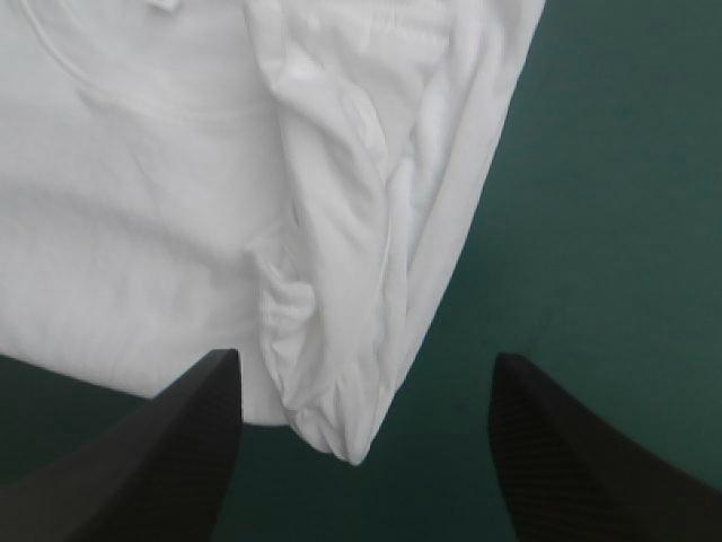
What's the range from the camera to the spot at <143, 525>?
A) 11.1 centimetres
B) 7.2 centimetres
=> B
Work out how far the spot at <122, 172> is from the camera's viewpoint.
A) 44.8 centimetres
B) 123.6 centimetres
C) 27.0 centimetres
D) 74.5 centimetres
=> C
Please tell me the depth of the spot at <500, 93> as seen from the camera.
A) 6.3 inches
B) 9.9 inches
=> B
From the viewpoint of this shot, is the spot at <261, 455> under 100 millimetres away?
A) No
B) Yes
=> A
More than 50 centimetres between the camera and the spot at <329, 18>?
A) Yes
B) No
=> B
